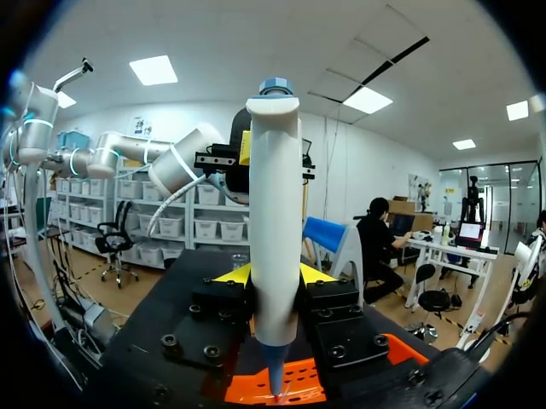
Judging from the image, how far is the upright white pipette @ (x=275, y=195) from the point at (x=333, y=87)?
Answer: 2.60m
How far into the scene is the upright white pipette @ (x=275, y=195), counting from the camera?
Answer: 0.08m, roughly.
the depth at the point at (x=409, y=279)?
Answer: Its depth is about 1.56m.
Which is nearer in depth, the point at (x=333, y=87) or the point at (x=403, y=296)?
Answer: the point at (x=403, y=296)
hey which is further back, the point at (x=271, y=60) or the point at (x=343, y=169)
Answer: The point at (x=343, y=169) lies farther out.
Measured from the camera, is the point at (x=209, y=206) farther than the point at (x=229, y=107)? (yes/no)
Answer: No
